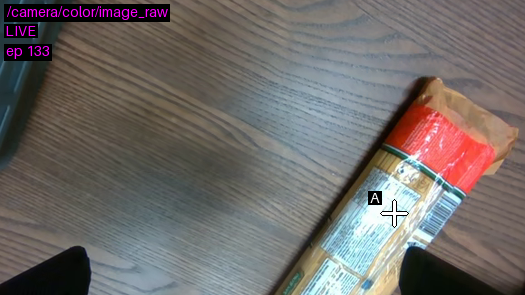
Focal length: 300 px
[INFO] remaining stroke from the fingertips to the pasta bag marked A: 12 cm.
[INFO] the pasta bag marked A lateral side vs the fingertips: Right.
